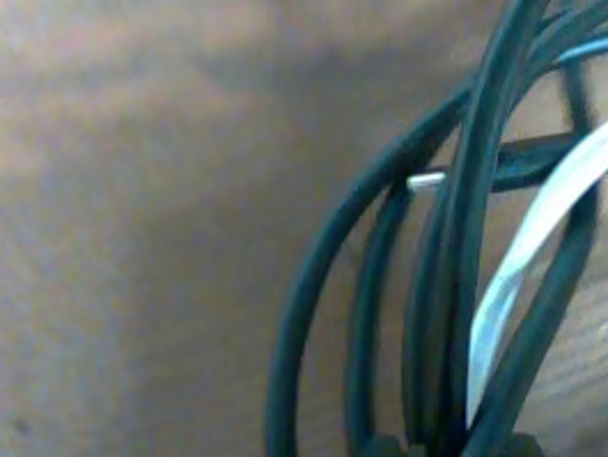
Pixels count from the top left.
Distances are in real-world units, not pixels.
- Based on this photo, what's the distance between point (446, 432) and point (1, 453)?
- about 0.093 m
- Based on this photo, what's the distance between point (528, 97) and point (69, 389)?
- about 0.107 m
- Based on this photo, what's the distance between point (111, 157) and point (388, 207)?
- about 0.057 m
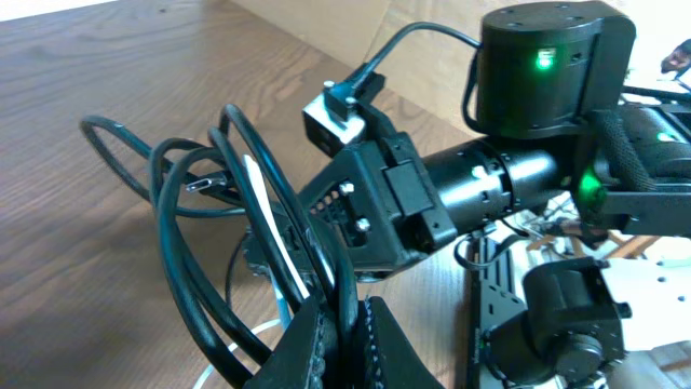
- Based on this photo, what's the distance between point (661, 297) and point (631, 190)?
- about 0.154 m
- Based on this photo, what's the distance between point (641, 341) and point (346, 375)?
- about 0.310 m
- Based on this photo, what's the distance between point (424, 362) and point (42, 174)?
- about 0.444 m
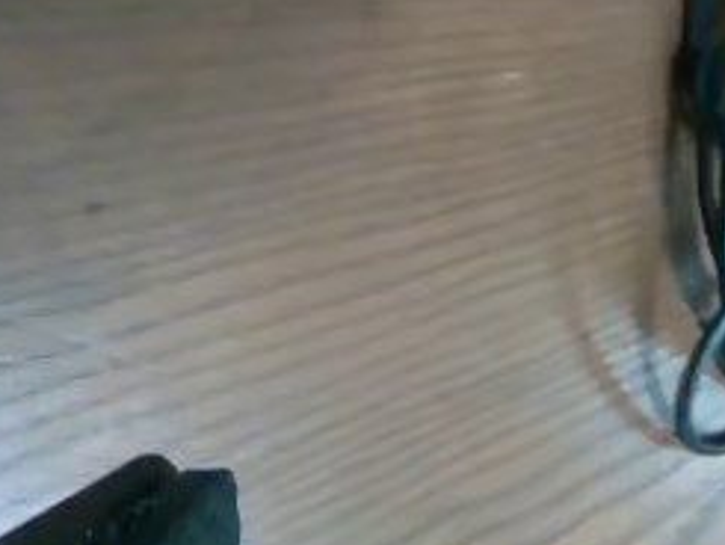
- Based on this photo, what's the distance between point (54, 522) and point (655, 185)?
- about 0.181 m
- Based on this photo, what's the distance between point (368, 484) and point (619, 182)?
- about 0.092 m
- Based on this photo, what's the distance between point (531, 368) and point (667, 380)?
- about 0.054 m
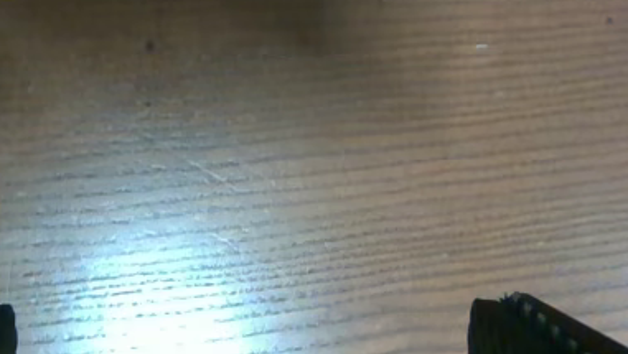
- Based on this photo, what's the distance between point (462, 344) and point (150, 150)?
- about 0.131 m
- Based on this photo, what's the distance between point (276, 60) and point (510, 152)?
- about 0.088 m
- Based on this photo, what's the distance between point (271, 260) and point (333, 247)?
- about 0.021 m
